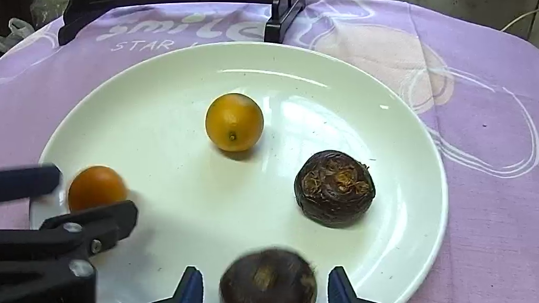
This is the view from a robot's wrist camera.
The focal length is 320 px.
Query: Would you mind estimating how wide the small orange located at 233,116 is? A rough figure will do. Reply in plain English.
Result: I'd estimate 4 cm.
Query: Find the distance between the dark wrinkled fruit located at 332,187 and the small orange located at 233,116. A rough figure will do. Reply in plain English.
Result: The distance is about 7 cm.
Query: The dark wrinkled fruit located at 332,187 width? A rough figure will do. Reply in plain English.
Result: Looks like 4 cm.
